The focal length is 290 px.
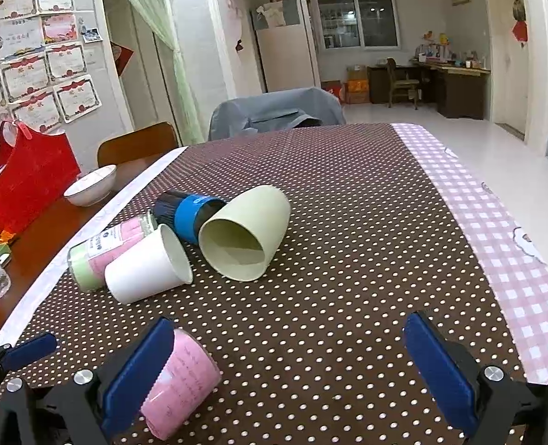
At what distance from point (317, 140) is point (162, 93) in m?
2.081

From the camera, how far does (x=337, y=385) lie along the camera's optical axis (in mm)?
182

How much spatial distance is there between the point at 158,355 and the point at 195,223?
0.803ft

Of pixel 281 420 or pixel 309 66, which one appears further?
pixel 309 66

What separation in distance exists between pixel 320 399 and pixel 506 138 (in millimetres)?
3593

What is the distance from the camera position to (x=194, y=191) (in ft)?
1.753

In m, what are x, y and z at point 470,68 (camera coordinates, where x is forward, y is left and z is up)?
(2.750, -2.577, 2.126)

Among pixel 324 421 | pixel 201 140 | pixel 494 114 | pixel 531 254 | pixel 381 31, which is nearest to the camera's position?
pixel 324 421

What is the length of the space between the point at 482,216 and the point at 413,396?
0.870 ft

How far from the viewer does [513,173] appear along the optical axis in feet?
5.654

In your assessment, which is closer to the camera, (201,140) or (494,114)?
(201,140)

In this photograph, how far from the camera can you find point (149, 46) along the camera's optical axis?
193.0cm

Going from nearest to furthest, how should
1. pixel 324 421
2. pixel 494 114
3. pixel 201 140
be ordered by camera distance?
1. pixel 324 421
2. pixel 201 140
3. pixel 494 114

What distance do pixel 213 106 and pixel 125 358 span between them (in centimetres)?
251.6

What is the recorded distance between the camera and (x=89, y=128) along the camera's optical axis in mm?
1193

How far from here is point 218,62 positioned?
2.108 m

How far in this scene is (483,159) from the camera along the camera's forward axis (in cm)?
199.2

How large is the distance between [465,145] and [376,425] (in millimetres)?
2953

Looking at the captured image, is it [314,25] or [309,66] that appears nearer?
[309,66]

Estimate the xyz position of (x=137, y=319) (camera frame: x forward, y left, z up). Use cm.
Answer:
(27.5, 15.1, -10.4)

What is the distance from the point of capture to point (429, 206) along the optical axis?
34.5 centimetres

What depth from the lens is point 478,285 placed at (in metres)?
0.221

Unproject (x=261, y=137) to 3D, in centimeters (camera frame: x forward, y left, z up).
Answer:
(73.8, 3.4, 22.5)
